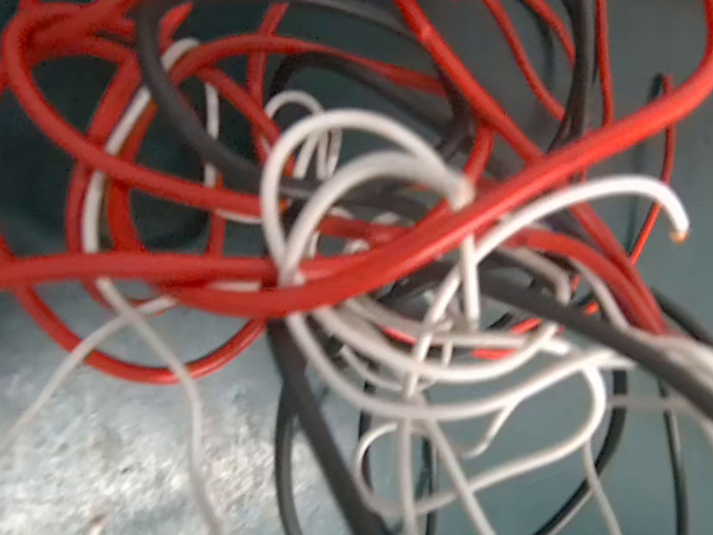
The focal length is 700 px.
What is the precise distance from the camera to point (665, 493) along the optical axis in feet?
0.97

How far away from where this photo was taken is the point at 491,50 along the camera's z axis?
0.20 m

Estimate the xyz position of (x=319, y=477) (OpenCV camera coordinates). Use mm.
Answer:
(-9, 54, 190)

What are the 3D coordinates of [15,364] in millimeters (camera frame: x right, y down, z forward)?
(-67, 19, 146)

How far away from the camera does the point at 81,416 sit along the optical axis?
15.4cm

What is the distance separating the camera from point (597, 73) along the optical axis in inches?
8.82

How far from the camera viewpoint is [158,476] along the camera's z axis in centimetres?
16.6

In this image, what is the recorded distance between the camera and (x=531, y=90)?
21.0 centimetres

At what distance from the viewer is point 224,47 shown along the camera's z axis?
0.14 meters

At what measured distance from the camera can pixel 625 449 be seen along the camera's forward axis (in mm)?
272

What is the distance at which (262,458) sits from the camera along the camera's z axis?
0.591 ft
